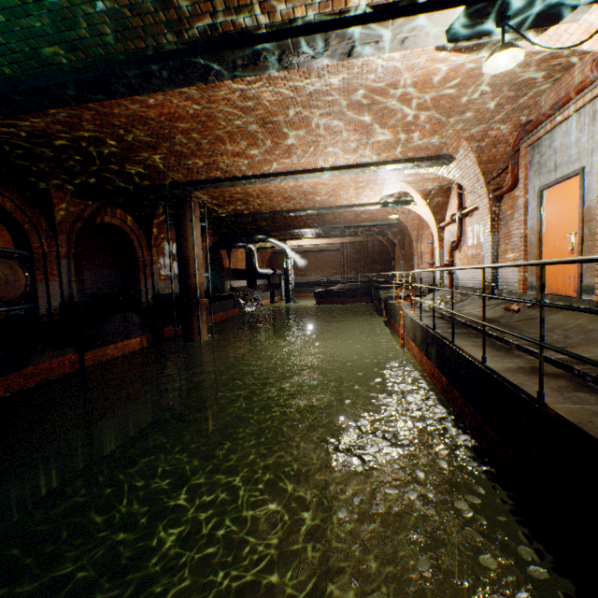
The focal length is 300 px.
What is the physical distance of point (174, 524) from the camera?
8125 mm

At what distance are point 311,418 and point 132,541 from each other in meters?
8.05

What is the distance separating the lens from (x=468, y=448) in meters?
4.16

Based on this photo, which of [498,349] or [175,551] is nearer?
[498,349]

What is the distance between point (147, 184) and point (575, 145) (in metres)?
10.7

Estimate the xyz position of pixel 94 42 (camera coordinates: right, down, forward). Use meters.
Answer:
(-2.73, -3.42, 3.99)

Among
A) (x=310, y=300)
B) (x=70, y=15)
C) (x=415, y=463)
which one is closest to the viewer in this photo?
(x=70, y=15)

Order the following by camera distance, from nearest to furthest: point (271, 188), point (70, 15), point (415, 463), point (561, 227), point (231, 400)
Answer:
point (70, 15)
point (561, 227)
point (415, 463)
point (271, 188)
point (231, 400)

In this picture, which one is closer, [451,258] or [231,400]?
[451,258]

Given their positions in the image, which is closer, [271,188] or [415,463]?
[415,463]

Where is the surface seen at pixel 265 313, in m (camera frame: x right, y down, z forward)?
(-3.12, 1.36, 28.11)

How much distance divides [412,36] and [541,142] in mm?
4103

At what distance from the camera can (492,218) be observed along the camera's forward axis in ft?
26.5

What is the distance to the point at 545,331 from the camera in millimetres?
5035

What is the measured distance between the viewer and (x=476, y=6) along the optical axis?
345 centimetres

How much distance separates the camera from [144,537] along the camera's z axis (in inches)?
301

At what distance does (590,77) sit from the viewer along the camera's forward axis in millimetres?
4598

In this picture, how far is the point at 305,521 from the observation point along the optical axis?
8031mm

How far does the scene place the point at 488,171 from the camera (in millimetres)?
7680

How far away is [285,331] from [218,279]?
1128 centimetres

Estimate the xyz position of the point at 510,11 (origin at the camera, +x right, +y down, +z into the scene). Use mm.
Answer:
(2506, -3403, 3541)

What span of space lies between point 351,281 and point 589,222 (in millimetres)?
23407

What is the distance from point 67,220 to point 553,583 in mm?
14131
